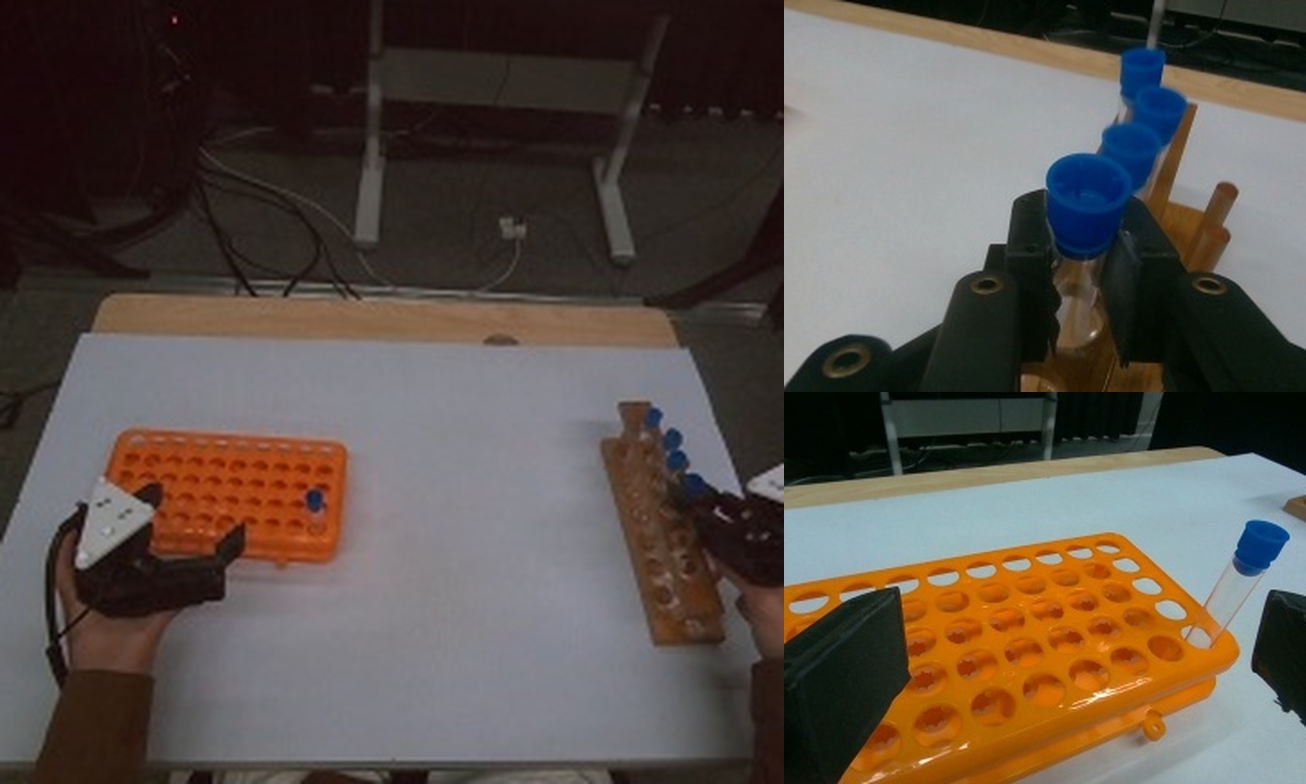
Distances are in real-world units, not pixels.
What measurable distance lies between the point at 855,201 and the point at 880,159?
1.80 inches

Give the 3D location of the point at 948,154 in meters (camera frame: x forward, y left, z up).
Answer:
(0.307, 0.075, 0.033)

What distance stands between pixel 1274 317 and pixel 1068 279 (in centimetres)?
17.2

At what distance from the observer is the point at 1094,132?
1.073 ft

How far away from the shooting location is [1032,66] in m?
0.413

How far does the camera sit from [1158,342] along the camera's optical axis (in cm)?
7.9

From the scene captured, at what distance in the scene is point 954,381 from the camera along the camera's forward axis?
5.0 centimetres

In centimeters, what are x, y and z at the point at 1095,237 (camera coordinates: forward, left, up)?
(8.2, -1.0, -0.9)

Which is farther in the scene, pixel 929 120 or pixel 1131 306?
pixel 929 120

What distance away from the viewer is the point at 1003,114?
0.347 m

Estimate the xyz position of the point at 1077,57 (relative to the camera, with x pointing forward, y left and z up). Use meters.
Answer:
(0.471, -0.038, 0.166)

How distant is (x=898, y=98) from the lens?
0.368 meters

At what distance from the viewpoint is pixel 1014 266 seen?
0.076 m

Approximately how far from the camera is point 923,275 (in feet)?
0.742

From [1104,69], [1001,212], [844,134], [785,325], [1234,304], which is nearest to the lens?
[1234,304]

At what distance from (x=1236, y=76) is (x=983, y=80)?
62.08 inches

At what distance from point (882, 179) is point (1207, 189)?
23.4 cm

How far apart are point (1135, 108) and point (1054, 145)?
204 mm

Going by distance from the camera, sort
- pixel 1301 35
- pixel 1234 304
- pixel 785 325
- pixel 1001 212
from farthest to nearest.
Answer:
1. pixel 1301 35
2. pixel 1001 212
3. pixel 785 325
4. pixel 1234 304

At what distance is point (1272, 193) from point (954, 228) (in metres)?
0.218

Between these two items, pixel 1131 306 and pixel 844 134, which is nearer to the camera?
pixel 1131 306

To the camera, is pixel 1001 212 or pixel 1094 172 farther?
pixel 1001 212

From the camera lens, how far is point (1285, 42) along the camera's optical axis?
71.44 inches
